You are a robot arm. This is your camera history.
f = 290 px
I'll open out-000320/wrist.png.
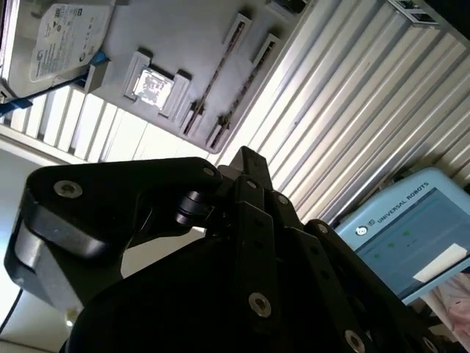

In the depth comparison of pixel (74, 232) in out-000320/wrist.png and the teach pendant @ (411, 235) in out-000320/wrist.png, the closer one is pixel (74, 232) in out-000320/wrist.png.
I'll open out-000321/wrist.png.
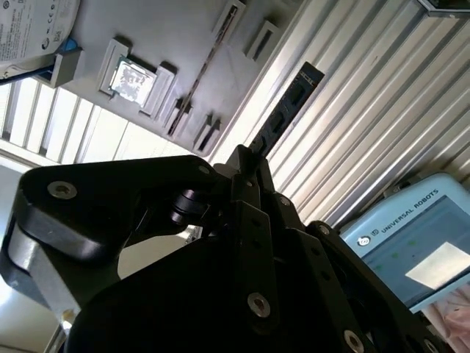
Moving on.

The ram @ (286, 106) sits 13.3 cm from the camera.
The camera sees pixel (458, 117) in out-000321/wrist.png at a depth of 32.8 cm.
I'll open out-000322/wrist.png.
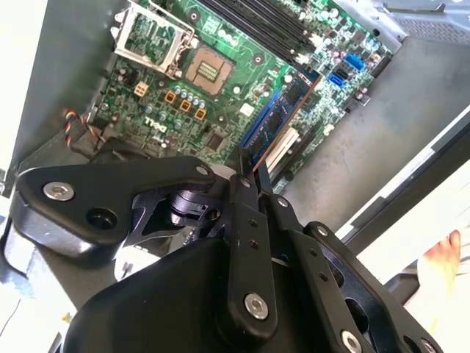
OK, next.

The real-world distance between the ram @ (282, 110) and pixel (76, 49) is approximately 16.8 cm.
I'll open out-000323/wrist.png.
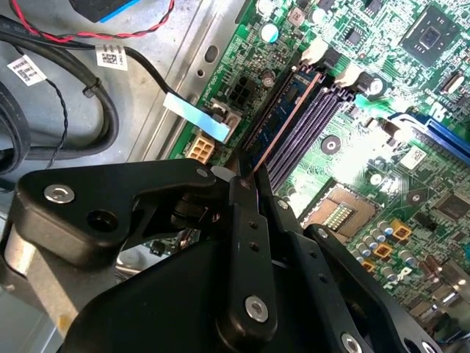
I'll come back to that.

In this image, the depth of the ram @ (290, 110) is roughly 13.8 cm.
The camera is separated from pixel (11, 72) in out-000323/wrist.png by 15.7 cm.
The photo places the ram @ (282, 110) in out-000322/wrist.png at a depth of 14.4 cm.
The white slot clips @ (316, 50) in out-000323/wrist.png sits 13.3 cm from the camera.
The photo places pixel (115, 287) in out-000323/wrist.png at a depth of 6.1 cm.
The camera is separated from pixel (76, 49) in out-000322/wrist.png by 21.2 cm.
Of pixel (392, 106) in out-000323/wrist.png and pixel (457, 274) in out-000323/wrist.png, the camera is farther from pixel (457, 274) in out-000323/wrist.png.
